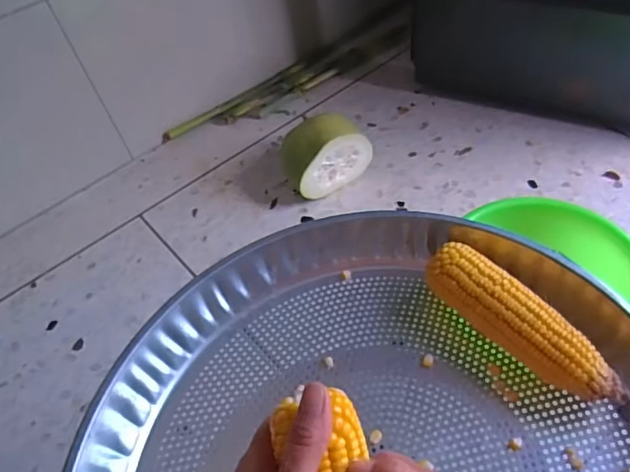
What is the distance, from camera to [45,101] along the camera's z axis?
115.5 cm

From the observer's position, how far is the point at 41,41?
1088 millimetres

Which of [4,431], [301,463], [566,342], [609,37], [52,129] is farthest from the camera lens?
[52,129]

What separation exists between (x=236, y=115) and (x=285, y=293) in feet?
2.779

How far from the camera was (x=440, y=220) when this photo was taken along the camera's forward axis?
543 millimetres

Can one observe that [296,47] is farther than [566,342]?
Yes

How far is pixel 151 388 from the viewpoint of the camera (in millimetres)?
494

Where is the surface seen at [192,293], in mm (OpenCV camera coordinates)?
(-119, 56, 520)

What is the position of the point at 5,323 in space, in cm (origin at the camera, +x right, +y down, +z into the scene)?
(-58.4, 16.6, 102.4)

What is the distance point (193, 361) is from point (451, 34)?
0.951 m

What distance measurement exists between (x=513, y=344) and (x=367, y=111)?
0.937 metres

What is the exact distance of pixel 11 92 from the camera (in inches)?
44.32

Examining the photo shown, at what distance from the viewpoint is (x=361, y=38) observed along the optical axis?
1.485 m

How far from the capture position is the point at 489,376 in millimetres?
481

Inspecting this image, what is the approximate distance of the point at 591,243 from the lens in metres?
0.854

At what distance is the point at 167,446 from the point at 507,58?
1057mm

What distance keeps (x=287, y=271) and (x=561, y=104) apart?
0.909 meters

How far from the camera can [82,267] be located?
42.84 inches

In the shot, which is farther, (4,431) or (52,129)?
(52,129)

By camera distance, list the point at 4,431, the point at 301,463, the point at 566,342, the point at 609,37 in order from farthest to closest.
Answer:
the point at 609,37 > the point at 4,431 > the point at 566,342 > the point at 301,463

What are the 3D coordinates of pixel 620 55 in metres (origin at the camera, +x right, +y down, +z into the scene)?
(0.634, -0.374, 1.047)

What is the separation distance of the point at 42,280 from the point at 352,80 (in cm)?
87.6

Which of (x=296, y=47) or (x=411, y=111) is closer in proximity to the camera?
(x=411, y=111)
